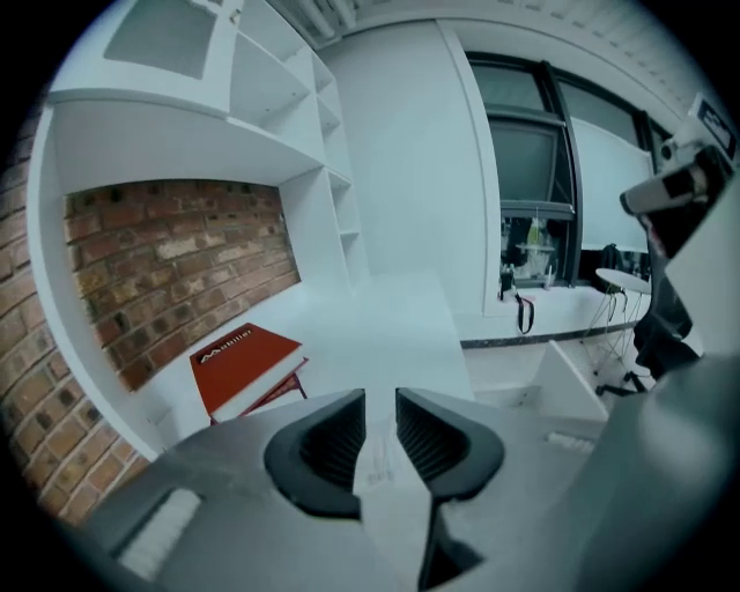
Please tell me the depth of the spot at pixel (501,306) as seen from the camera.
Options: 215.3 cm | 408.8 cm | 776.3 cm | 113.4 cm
113.4 cm
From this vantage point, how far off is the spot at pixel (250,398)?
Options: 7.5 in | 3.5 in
7.5 in
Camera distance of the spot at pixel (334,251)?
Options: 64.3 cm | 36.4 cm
64.3 cm
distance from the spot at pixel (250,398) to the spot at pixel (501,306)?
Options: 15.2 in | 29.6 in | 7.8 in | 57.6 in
57.6 in
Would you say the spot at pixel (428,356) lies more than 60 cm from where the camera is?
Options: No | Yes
No
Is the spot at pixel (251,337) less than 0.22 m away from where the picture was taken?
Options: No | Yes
No
